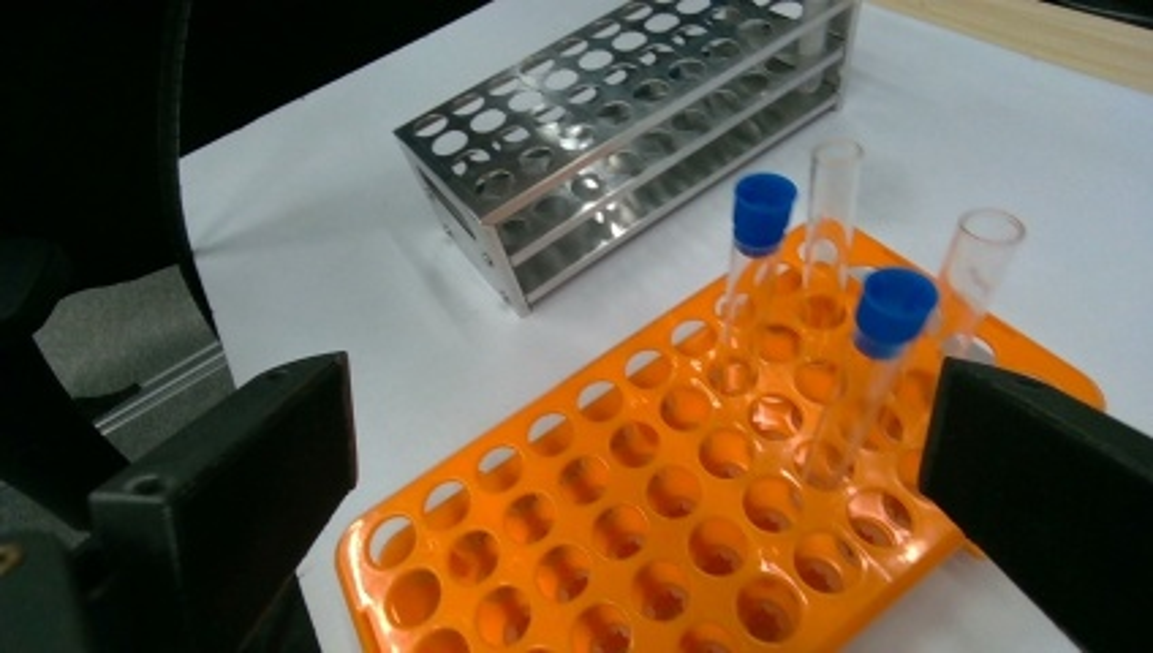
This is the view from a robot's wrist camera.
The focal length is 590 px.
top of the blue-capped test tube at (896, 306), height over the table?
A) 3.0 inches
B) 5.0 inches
B
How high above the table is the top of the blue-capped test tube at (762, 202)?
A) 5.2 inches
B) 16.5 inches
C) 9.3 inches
A
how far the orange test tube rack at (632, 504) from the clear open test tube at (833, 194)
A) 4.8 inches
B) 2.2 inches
A
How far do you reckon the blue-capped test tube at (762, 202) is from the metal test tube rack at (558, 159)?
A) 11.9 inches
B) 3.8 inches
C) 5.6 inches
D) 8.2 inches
C
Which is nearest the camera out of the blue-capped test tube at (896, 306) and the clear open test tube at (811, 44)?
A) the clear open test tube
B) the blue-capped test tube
B
